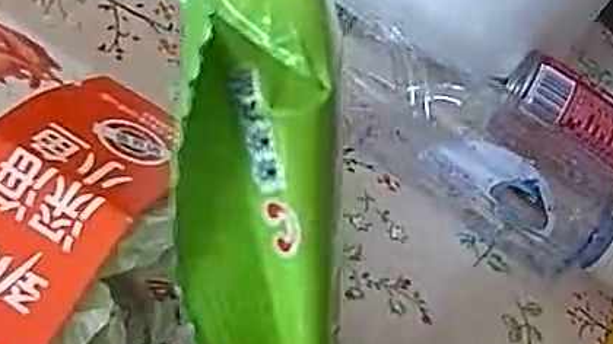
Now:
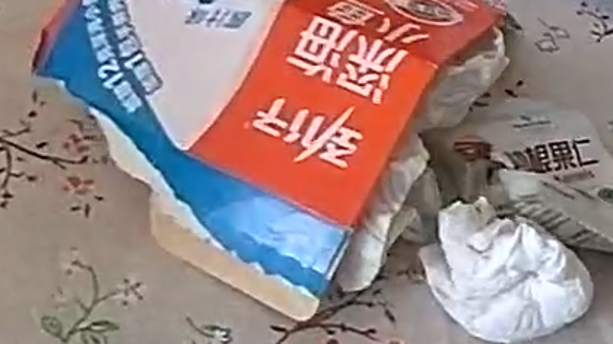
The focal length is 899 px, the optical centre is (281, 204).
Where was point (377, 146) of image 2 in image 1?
[61, 296]
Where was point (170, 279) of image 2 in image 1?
out of view
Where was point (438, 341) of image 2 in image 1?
out of view
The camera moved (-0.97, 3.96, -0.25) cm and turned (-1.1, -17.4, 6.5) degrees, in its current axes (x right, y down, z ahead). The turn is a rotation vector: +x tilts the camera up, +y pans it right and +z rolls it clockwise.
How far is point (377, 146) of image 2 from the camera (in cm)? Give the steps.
Same point in image 1: (61, 296)
Lens distortion: small
With the camera's turn undone = (61, 296) rotated by (1.1, 17.4, -6.5) degrees = (348, 285)
Disparity in y = 285 - 146 = 139 px
Pixels from centre = 285 - 204 = 81 px
Depth = (focal length * move down - pixels from centre * move ahead) / disparity = (899 * 3.96 - 81 * (-0.25)) / 139 = (3560.04 - (-20.25)) / 139 = 3580.29 / 139 = 25.8 cm
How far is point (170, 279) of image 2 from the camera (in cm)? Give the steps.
Same point in image 1: out of view, so can't triangulate
Depth by eye: about 27.5 cm
